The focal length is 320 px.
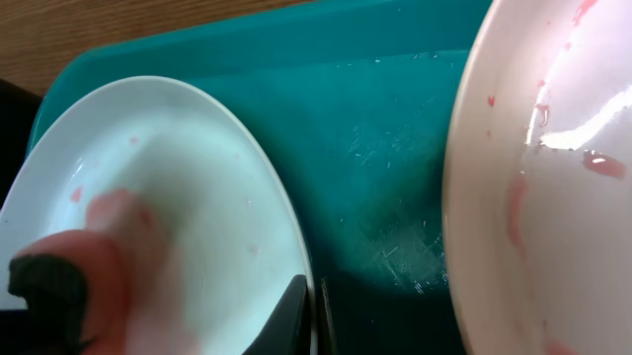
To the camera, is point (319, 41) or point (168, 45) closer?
point (319, 41)

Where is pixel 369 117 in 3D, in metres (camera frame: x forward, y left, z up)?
(0.106, -0.019, 0.019)

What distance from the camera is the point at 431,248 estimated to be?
0.298ft

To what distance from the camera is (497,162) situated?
0.076 metres

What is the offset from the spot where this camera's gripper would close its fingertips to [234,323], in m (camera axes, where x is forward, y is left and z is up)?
(0.015, 0.027, -0.016)

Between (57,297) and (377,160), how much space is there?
138mm

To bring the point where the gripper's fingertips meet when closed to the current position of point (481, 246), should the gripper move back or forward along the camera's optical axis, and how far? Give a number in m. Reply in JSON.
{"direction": "back", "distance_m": 0.021}

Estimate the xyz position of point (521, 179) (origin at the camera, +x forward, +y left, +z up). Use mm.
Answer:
(76, -50, -1)

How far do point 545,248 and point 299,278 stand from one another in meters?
0.061

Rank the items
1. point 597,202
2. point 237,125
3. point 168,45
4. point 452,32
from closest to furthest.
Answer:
point 597,202 < point 452,32 < point 237,125 < point 168,45

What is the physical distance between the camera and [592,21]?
0.230 feet

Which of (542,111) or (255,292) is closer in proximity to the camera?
(542,111)

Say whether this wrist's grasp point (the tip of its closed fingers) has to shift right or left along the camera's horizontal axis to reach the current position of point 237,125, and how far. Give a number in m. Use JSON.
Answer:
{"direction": "left", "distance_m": 0.027}

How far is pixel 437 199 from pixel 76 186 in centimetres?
16.7

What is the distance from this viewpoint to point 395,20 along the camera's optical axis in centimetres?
10.1

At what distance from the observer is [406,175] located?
98 mm

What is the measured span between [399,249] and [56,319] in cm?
13.7

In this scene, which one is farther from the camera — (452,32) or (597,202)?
(452,32)

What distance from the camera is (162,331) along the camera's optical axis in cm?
12.4

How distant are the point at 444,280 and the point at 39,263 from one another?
160 mm

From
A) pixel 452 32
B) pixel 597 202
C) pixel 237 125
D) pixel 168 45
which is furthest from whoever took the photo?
pixel 168 45

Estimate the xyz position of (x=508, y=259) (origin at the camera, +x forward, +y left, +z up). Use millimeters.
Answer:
(74, -45, -20)

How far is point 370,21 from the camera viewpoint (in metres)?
0.105

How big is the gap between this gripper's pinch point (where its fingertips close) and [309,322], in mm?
15

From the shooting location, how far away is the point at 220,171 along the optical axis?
121mm

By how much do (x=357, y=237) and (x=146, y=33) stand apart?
0.157m

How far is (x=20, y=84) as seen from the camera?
0.224 meters
